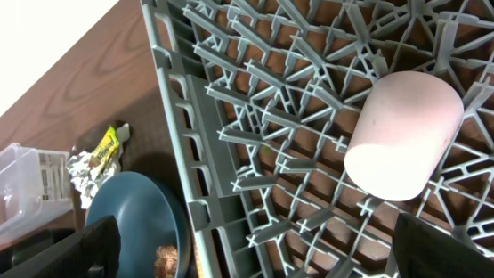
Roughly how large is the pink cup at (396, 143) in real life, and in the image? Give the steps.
Physical span ≈ 10.1 cm
Endpoints: (372, 193), (430, 76)
Span in pixels = √((430 − 372)² + (193 − 76)²) = 131 px
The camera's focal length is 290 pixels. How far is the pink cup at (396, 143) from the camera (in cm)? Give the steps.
Depth = focal length × physical span / span in pixels = 290 × 10.1 / 131 = 22.4 cm
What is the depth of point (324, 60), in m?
0.324
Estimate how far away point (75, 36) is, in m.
0.610
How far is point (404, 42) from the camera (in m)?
0.289
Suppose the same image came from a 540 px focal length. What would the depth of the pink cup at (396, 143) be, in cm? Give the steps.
Depth = focal length × physical span / span in pixels = 540 × 10.1 / 131 = 41.6 cm
